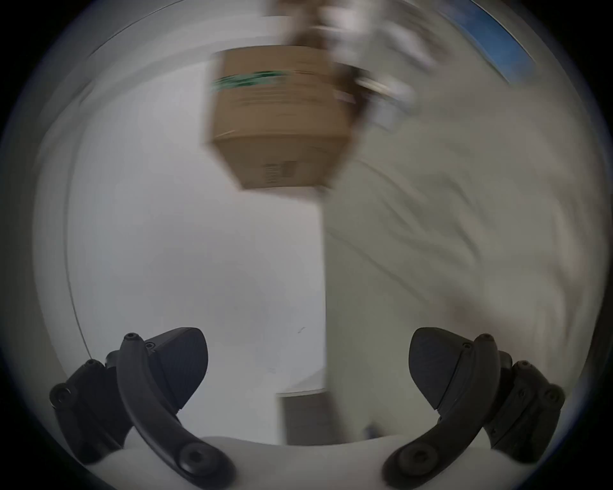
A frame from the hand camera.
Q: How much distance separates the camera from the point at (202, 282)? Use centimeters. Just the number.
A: 101.3
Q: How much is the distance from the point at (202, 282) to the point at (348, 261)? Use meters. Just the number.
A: 0.887
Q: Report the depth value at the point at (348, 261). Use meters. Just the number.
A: 0.753
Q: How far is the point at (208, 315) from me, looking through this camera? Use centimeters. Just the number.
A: 102.4
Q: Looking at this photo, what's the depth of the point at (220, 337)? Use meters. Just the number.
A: 1.042
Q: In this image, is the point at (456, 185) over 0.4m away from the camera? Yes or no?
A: no
